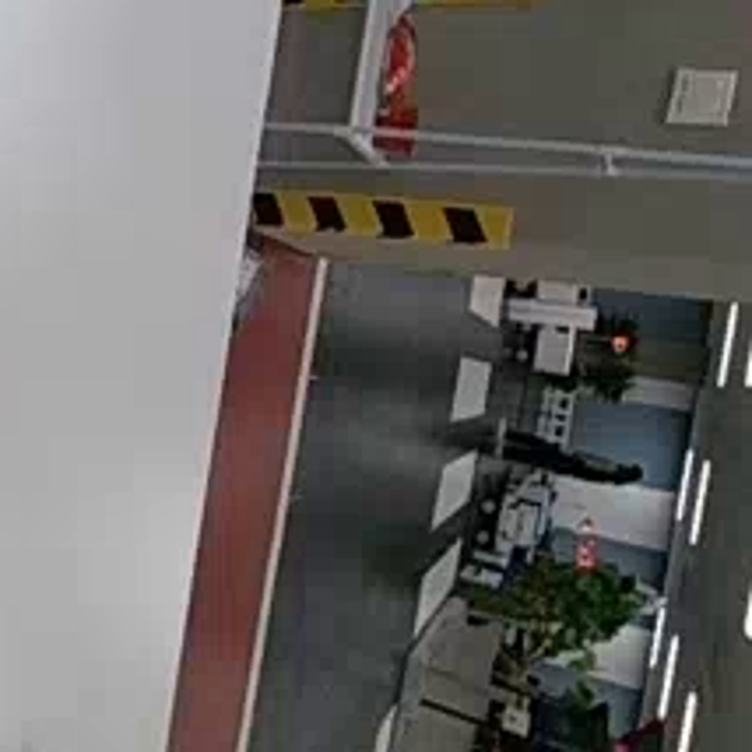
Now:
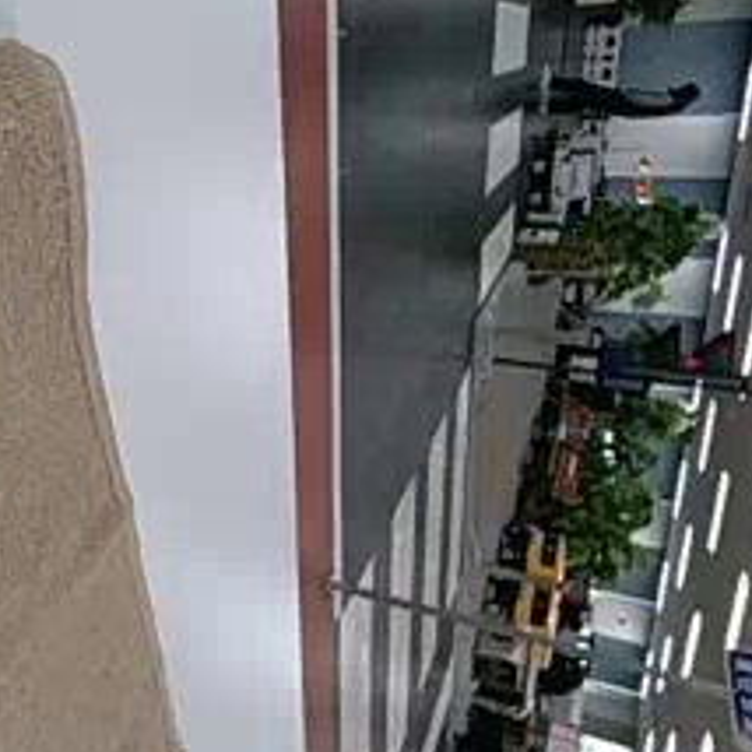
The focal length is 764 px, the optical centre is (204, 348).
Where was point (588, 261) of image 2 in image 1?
[528, 613]
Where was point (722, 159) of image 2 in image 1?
[660, 534]
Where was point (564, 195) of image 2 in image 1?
[509, 539]
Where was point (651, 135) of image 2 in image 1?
[596, 497]
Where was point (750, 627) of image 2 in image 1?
out of view
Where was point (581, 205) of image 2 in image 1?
[525, 553]
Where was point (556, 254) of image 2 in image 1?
[497, 598]
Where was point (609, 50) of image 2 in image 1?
[563, 411]
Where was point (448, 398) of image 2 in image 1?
[368, 736]
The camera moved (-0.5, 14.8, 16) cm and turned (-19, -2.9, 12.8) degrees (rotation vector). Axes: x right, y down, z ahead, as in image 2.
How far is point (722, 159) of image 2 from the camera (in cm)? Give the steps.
In image 1: (660, 534)
Lens distortion: small
Corrected for the turn = (660, 534) rotated by (19, 2.9, -12.8) degrees = (715, 168)
Disparity in y = 168 − 159 = 9 px, too small to triangulate
Depth ≈ 1092.9 cm
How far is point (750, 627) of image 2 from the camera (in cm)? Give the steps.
In image 1: out of view, so can't triangulate
Depth ≈ 701.8 cm
